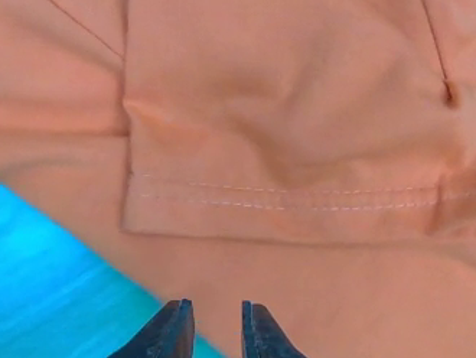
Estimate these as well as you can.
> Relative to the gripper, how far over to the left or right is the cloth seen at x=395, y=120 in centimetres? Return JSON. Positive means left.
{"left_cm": -6.4}
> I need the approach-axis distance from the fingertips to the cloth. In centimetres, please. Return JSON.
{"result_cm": 8.5}
